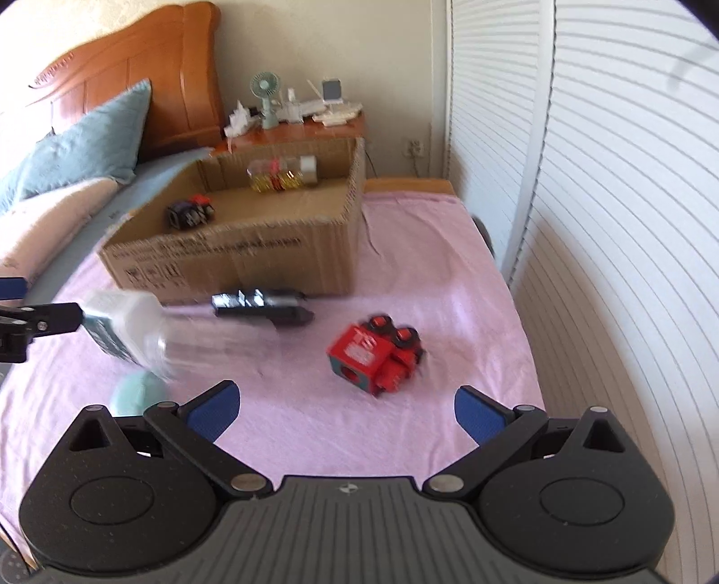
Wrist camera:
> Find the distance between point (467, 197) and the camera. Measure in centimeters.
roughly 105.9 centimeters
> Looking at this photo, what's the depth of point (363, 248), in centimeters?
roughly 35.0 centimeters
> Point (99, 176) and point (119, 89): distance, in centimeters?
roughly 45.4 centimeters
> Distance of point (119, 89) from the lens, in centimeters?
roughly 87.3 centimeters
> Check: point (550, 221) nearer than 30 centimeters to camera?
no
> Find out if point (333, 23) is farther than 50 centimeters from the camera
yes
